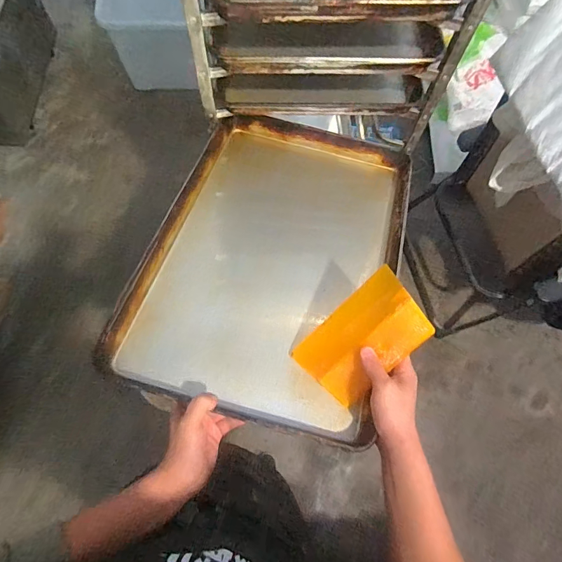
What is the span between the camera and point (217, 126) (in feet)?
2.624

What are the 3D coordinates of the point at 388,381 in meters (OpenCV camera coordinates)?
(0.139, 0.130, 0.502)

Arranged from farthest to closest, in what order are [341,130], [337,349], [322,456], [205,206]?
[322,456], [341,130], [205,206], [337,349]

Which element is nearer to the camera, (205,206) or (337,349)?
(337,349)

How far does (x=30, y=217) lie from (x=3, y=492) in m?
1.149

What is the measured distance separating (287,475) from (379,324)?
3.816ft

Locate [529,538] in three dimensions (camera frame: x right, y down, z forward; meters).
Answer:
(0.927, 0.960, 1.452)

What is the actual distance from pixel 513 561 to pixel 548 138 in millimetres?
1482

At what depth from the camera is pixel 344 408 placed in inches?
22.32

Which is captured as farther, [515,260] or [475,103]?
[475,103]

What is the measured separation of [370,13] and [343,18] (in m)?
0.040

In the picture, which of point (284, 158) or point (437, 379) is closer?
point (284, 158)

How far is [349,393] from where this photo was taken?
22.38 inches

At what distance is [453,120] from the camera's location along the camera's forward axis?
6.279 feet

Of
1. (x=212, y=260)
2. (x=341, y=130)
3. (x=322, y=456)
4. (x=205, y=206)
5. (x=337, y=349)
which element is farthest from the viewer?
(x=322, y=456)

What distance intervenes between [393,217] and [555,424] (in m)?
1.385

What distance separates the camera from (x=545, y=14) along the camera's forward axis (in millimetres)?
825

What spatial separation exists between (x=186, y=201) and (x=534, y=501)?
66.79 inches

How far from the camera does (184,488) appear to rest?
0.480m

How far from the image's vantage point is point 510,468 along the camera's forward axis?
60.38 inches

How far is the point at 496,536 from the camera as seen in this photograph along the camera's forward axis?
4.792 ft

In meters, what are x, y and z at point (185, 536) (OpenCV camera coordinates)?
(-0.118, 0.319, 0.486)

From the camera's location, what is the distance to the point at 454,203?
1.570 meters
